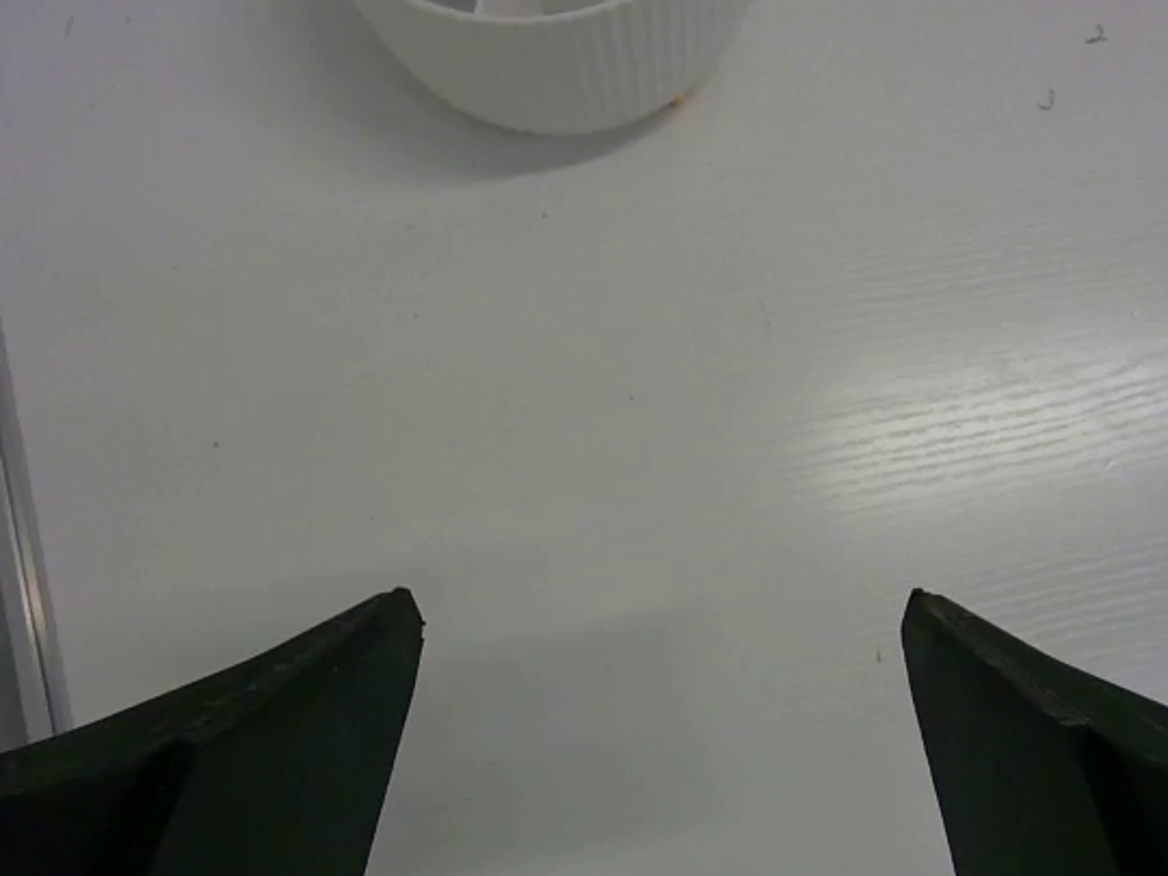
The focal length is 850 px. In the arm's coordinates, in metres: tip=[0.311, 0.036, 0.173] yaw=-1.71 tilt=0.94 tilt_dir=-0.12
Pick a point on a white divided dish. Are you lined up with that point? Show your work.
White divided dish: pixel (526, 59)
Spot straight below the gripper: (688, 590)
Error right in the image ≈ -0.043 m
Error up in the image ≈ 0.154 m
Image right, in the arm's axes = (cos(yaw), sin(yaw)) = (cos(-1.71), sin(-1.71)) = (-0.139, -0.990)
Image up, in the arm's axes = (-sin(yaw), cos(yaw)) = (0.990, -0.139)
Move = error right × image right + error up × image up = -0.043 × (-0.139, -0.990) + 0.154 × (0.990, -0.139) = (0.158, 0.021) m
Goal = tip + move = (0.311, 0.036) + (0.158, 0.021) = (0.469, 0.057) m
Distance to move = √(0.158² + 0.021²) = 0.159 m
Lined up (within 0.02 m)? 0.159 ≥ 0.02, so no
